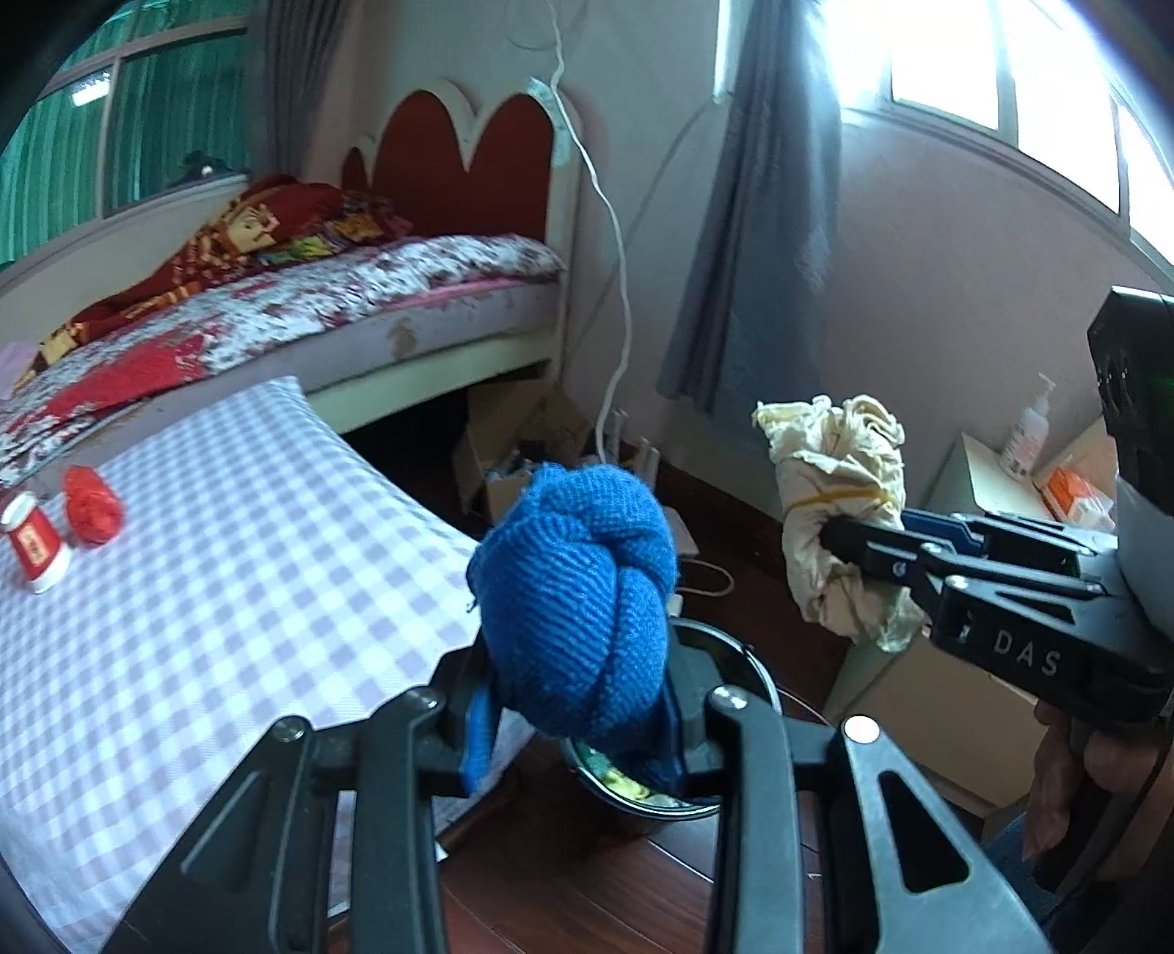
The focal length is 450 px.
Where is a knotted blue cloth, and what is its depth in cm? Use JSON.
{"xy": [577, 587], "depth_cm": 8.3}
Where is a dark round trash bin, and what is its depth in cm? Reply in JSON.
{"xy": [737, 660], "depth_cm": 46.7}
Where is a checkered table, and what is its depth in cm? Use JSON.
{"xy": [219, 587], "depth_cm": 24.0}
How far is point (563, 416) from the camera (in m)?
1.037
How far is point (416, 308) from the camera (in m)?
0.732
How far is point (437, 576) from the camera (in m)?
0.268
